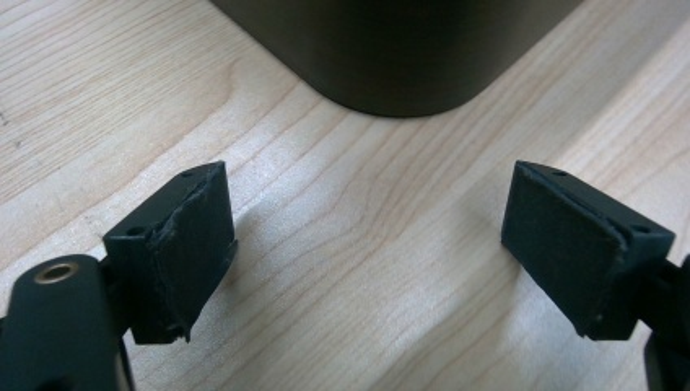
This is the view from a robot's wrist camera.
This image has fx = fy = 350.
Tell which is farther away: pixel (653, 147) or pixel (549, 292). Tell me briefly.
Pixel (653, 147), I'd say.
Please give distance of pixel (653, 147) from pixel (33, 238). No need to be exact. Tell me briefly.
Around 8 inches.
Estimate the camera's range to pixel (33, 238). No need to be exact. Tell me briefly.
4 inches.
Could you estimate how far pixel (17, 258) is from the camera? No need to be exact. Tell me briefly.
Roughly 4 inches.
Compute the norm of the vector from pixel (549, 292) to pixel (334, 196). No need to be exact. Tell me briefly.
About 2 inches apart.
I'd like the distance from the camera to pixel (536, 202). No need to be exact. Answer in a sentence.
I'd say 3 inches.
